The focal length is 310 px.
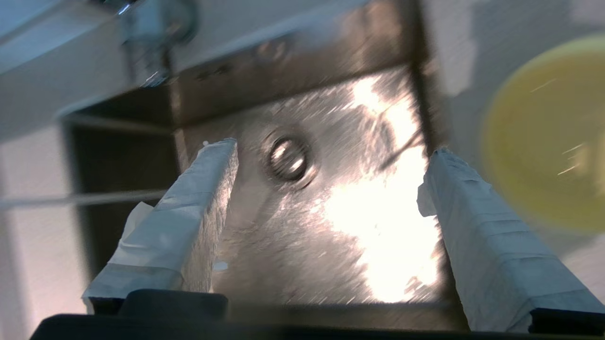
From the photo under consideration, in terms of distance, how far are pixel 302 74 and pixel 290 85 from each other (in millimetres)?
38

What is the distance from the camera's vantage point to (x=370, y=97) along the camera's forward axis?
0.51m

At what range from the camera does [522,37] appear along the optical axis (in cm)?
27.0

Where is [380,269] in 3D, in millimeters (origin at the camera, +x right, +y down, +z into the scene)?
(126, 163, 503)

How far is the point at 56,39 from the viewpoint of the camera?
1.484ft

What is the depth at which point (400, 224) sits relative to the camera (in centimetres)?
49.5

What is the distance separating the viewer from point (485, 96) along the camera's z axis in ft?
0.90

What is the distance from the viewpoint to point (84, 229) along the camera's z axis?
0.46 meters

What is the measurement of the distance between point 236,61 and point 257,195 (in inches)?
11.20

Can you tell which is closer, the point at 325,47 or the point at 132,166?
the point at 325,47

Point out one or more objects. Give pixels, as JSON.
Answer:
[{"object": "yellow bowl", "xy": [548, 132]}]

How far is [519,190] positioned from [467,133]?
6.4 cm

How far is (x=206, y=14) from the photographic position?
1.184 ft

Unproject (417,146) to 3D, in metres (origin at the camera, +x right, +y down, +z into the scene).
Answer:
(0.179, -0.039, 0.486)

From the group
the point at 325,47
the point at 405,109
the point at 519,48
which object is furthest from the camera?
the point at 405,109

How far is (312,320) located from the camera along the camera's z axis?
0.53m

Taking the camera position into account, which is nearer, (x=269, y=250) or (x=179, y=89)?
(x=179, y=89)

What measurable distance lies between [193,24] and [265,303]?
0.48 meters
